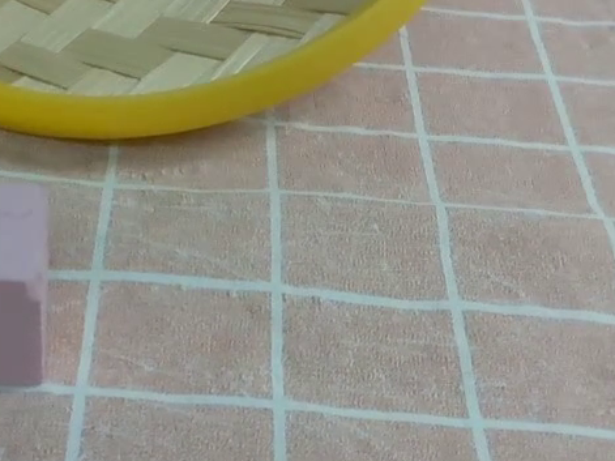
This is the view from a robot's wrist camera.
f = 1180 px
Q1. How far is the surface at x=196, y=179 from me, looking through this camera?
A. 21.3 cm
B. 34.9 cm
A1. B. 34.9 cm

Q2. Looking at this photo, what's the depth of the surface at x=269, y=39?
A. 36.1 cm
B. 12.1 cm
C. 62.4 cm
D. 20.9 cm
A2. A. 36.1 cm

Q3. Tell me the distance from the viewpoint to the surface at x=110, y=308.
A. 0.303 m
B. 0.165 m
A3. A. 0.303 m

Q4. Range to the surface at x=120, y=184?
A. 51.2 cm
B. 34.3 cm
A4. B. 34.3 cm

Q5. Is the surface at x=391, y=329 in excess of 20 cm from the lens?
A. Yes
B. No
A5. A. Yes

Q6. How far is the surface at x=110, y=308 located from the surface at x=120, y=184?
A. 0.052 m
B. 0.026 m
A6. A. 0.052 m

